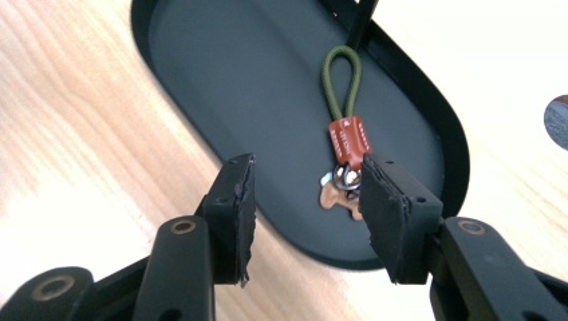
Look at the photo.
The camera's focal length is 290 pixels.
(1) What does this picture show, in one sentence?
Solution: It shows my open gripper over a wooden table, near a keychain with a green loop resting in a dark, shallow tray.
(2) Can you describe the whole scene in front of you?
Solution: A dark tray with rounded ends sits on a light wood-grain table, and a keychain with a green cord loop, a reddish-brown sleeve, a metal ring and a brown charm lies inside it. My two dark gripper fingers reach in from the bottom of the view, with one of them close to the keychain. Part of a round dark spot is visible on the table at the right edge.
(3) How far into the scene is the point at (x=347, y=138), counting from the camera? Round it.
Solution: about 22 centimetres
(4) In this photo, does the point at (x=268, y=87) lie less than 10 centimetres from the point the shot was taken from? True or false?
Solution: false
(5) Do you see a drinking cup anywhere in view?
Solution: No, there is no drinking cup in view.
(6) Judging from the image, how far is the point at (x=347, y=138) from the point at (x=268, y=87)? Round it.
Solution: about 8 centimetres
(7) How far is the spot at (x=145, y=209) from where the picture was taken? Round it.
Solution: about 22 centimetres
